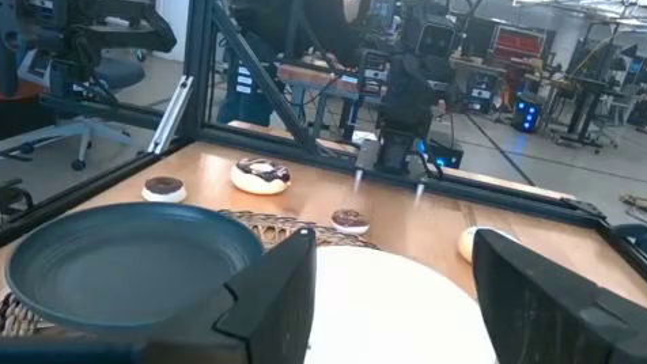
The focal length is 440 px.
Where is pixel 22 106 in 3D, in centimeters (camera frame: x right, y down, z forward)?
(-150.2, -37.7, 228.5)

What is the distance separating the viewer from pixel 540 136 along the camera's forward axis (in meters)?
4.260

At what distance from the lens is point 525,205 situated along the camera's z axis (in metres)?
0.747

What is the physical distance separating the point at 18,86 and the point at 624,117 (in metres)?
4.806

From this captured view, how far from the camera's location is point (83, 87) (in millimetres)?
796

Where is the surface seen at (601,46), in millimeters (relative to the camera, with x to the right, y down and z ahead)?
(2626, -1277, 4000)

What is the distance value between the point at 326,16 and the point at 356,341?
68.00 inches

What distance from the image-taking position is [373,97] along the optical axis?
593 mm

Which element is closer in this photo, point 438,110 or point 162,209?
point 162,209

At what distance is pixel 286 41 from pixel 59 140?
4.598 ft

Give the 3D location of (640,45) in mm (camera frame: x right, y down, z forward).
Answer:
(2967, -1277, 3930)

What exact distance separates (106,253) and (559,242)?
2.023ft

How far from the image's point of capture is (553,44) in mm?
4072

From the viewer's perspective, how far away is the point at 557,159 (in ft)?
12.389

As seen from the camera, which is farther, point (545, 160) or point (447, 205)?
point (545, 160)

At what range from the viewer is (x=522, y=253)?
88mm

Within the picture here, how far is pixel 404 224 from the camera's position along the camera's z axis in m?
0.614

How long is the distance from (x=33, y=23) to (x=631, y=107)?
15.879 ft

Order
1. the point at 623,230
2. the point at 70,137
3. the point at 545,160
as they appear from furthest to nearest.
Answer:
the point at 545,160
the point at 70,137
the point at 623,230

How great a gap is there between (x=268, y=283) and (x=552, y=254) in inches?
25.20

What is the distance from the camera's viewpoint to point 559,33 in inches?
159.05

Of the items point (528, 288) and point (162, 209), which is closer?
point (528, 288)

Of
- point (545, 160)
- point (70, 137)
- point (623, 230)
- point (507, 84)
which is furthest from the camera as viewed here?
point (507, 84)
